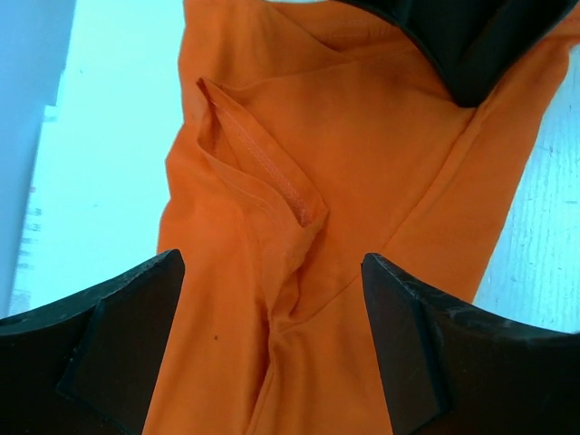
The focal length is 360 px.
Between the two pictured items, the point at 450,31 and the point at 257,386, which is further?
the point at 257,386

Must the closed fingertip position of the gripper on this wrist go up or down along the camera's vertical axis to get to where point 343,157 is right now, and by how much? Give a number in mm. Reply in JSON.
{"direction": "up", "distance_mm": 57}

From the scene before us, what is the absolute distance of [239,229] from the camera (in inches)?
9.77

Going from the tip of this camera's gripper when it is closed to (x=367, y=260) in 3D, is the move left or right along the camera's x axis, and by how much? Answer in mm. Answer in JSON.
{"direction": "right", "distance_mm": 38}

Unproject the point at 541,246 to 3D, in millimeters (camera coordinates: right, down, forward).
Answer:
(140, 14, 191)

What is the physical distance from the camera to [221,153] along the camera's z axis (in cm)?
24.9

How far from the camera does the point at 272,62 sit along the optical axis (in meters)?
0.249

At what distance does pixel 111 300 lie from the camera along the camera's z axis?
0.304 feet

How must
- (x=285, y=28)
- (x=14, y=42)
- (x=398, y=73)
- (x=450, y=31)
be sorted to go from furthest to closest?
(x=14, y=42), (x=285, y=28), (x=398, y=73), (x=450, y=31)

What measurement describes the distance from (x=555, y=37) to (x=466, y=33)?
69 millimetres

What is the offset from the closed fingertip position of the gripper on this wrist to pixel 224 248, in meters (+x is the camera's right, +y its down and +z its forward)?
(-0.036, 0.003, 0.101)

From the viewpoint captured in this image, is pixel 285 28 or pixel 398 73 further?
pixel 285 28

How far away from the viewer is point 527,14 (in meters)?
0.152

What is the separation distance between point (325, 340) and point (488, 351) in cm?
16.8

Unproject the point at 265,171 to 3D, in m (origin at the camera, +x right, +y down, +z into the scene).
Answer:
(-0.012, -0.033, 0.236)

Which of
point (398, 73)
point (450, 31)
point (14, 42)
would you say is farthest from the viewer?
point (14, 42)

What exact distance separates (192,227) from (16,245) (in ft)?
0.759

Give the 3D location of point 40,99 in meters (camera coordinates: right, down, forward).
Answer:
(-0.252, -0.126, 0.365)

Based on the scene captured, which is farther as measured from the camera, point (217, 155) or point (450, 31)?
point (217, 155)

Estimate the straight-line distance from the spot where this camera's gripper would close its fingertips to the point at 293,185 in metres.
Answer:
0.090

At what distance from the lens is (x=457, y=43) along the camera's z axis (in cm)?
17.0

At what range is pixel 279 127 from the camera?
0.242 metres

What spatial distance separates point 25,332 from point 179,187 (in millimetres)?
205

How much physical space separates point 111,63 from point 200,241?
0.655ft

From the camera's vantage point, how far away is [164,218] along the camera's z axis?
0.272 metres

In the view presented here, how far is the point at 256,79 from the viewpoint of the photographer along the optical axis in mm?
251

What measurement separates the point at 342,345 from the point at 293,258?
6.2 centimetres
